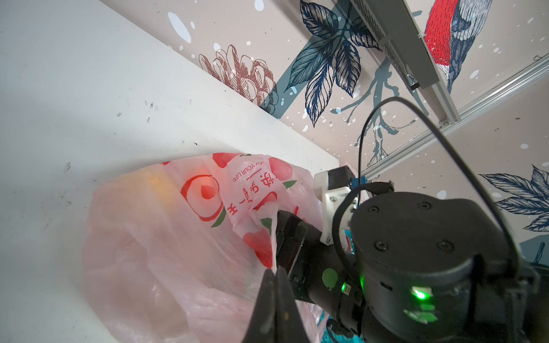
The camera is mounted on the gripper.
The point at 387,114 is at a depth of 75 centimetres.
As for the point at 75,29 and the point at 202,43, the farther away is the point at 202,43.
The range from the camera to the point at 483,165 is 66 centimetres.
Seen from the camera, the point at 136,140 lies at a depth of 30 centimetres.
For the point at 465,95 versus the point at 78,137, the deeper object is the point at 465,95.
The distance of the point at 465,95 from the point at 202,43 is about 91 centimetres.
